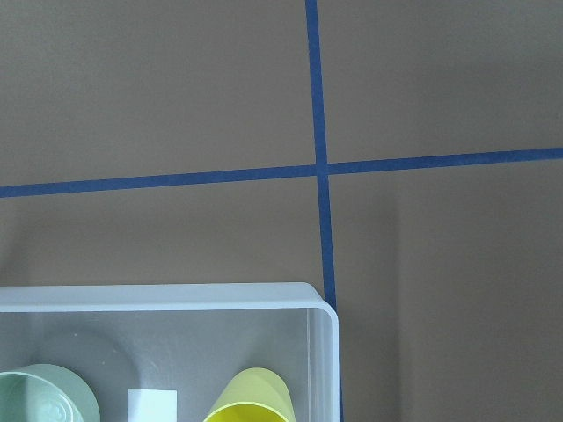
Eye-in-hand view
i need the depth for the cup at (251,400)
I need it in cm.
28.7cm
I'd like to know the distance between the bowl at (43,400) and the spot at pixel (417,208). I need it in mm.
384mm
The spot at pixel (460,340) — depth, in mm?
362mm
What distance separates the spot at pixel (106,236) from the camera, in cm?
37.0cm
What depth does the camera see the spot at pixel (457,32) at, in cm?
35.2cm
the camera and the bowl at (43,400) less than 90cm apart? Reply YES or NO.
YES
